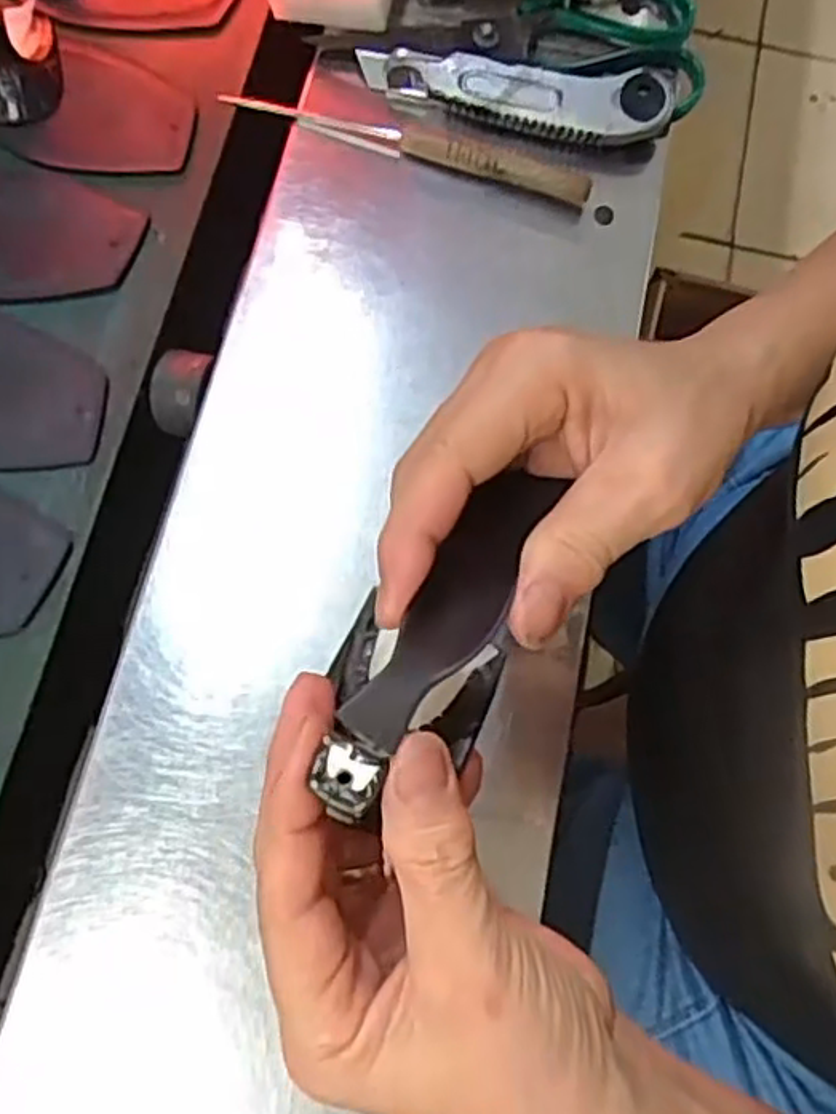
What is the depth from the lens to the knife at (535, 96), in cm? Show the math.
Opposite edges: (365, 82), (676, 106)
Physical size across the view ≈ 16.2 cm
Size in the image = √((676 − 365)² + (106 − 82)²) = 312 px
Focal length ≈ 930 px
Depth = focal length × physical size / size in the image = 930 × 16.2 / 312 = 48.3 cm
